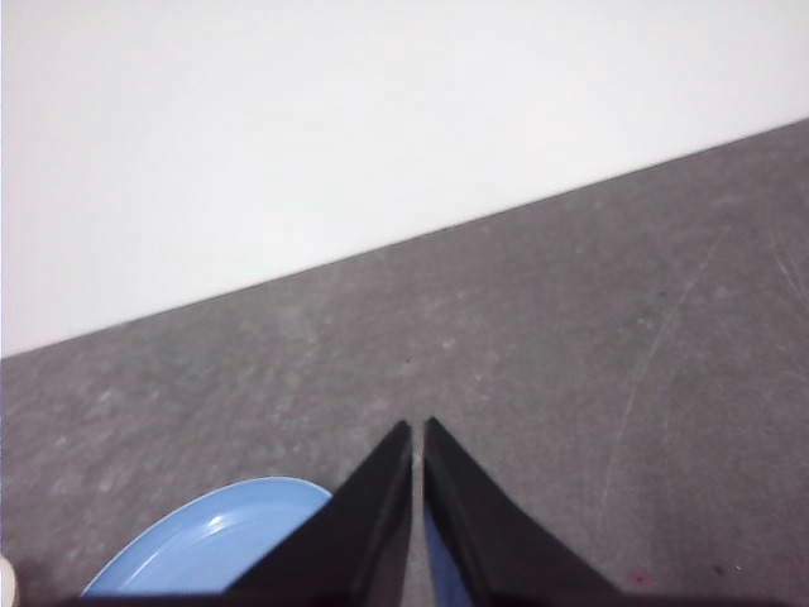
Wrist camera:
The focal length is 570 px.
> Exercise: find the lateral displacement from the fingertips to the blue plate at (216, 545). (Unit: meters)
left: 0.137 meters
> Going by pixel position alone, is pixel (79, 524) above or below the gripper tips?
below
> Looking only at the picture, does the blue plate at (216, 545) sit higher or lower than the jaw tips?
lower
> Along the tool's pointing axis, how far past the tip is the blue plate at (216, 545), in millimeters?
203 millimeters
